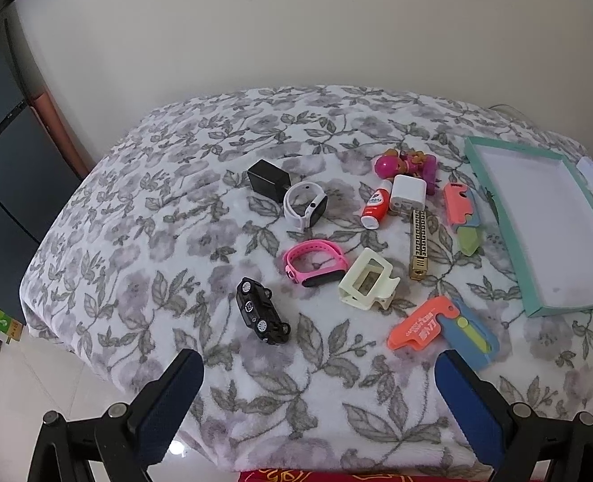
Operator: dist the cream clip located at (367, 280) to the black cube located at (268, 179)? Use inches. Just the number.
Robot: 6.9
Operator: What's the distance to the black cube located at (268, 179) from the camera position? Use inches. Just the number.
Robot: 13.2
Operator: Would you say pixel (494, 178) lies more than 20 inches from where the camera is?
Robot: no
